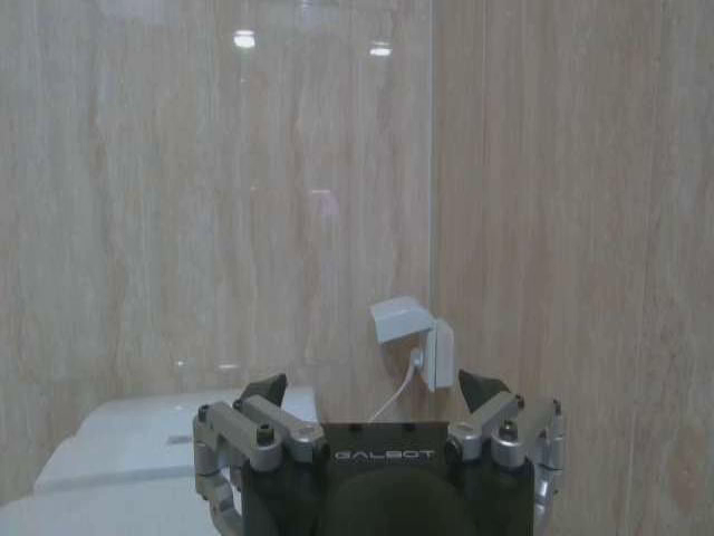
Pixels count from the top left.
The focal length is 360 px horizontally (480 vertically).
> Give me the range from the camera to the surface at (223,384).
~80.5 centimeters
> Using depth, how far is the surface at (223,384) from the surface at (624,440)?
~72.8 centimeters
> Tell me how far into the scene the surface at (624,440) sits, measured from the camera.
~32.4 centimeters
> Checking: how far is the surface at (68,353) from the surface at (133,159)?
~33.6 centimeters
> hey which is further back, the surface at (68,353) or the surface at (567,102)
The surface at (68,353)
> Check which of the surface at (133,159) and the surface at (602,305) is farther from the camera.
The surface at (133,159)
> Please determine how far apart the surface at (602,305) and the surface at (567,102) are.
~17.2 centimeters
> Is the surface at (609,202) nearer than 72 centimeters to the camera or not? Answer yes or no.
Yes
